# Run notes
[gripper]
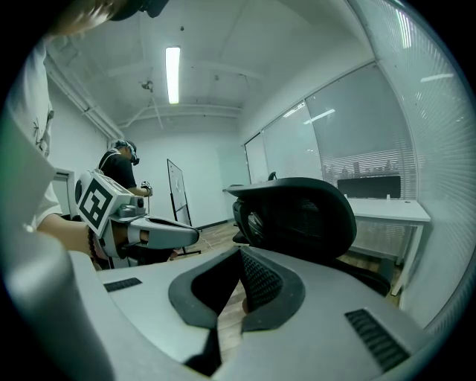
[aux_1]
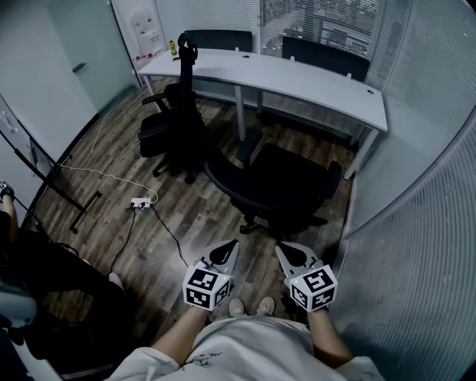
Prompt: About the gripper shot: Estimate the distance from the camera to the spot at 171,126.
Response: about 278 cm

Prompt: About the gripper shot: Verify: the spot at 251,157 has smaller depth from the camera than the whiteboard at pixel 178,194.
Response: no

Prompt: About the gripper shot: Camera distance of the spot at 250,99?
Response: about 266 cm

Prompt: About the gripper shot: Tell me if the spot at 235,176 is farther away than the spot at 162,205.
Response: yes

